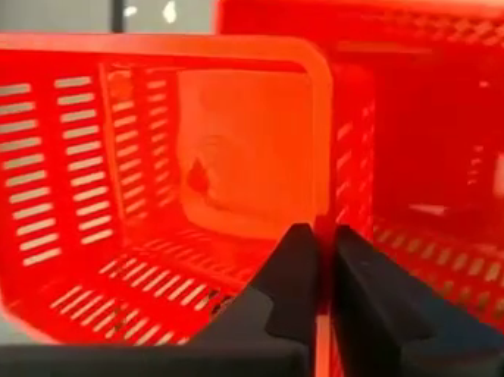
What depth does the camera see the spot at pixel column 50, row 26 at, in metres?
1.675 metres
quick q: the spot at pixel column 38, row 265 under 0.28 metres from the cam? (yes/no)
yes
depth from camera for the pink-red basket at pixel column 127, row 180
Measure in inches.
8.3 inches
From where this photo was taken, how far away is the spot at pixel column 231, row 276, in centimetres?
19.3 centimetres
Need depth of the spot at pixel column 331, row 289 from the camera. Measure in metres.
0.097 metres
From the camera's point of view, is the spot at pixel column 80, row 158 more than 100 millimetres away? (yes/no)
yes
